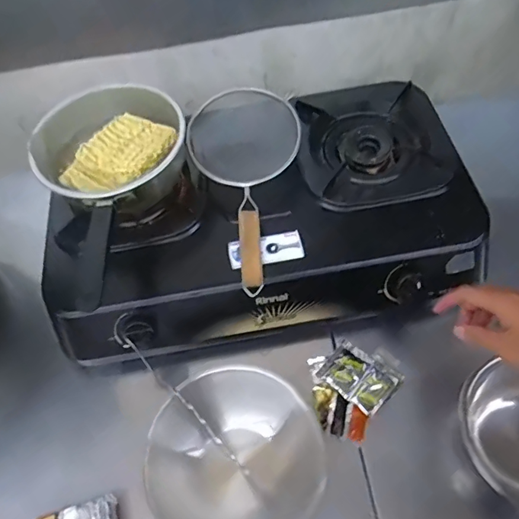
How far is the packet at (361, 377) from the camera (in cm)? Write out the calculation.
Edges: (308, 359), (383, 405)
Actual size ≈ 11.4 cm
Size in the image = √((383 − 308)² + (405 − 359)²) = 88 px
Focal length ≈ 460 px
Distance from the camera = focal length × actual size / size in the image = 460 × 11.4 / 88 = 59.6 cm
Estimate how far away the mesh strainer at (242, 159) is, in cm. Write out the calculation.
Edges: (291, 104), (244, 290)
Actual size ≈ 25.7 cm
Size in the image = √((291 − 244)² + (290 − 104)²) = 192 px
Distance from the camera = focal length × actual size / size in the image = 460 × 25.7 / 192 = 61.6 cm
